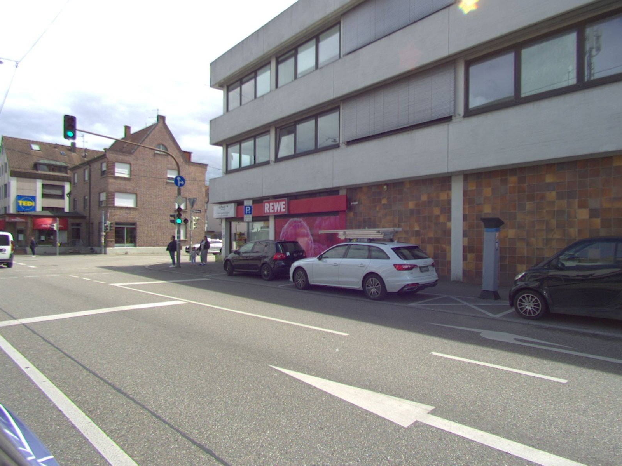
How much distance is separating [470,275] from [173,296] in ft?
29.0

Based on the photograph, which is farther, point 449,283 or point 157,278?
point 157,278

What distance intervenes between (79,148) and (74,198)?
68.2 feet

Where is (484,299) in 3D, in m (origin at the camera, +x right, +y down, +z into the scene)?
(4.14, 1.54, 9.13)

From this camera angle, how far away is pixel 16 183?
170 ft

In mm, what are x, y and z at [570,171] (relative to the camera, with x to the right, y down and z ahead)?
(6859, -1573, 10062)

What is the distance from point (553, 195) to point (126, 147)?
45042mm

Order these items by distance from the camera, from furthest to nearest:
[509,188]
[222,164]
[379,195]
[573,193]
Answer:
[222,164] → [379,195] → [509,188] → [573,193]

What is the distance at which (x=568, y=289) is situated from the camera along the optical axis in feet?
22.3

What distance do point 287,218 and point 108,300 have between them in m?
10.9

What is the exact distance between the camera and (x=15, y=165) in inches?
2077

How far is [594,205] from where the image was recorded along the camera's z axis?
963 centimetres

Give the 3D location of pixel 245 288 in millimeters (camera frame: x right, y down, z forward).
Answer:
(-1995, 1663, 12037)

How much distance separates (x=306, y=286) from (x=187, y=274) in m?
7.77

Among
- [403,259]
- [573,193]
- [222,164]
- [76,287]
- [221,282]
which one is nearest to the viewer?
[403,259]

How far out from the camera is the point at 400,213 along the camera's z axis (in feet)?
46.5

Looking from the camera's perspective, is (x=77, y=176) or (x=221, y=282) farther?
(x=77, y=176)

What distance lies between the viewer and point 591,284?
6.47 meters

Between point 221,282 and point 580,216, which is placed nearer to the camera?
point 580,216

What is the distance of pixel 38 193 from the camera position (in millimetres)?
53384

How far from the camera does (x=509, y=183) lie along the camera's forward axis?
11228 mm

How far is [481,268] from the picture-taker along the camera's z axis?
38.8 ft

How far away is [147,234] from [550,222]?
3889 cm
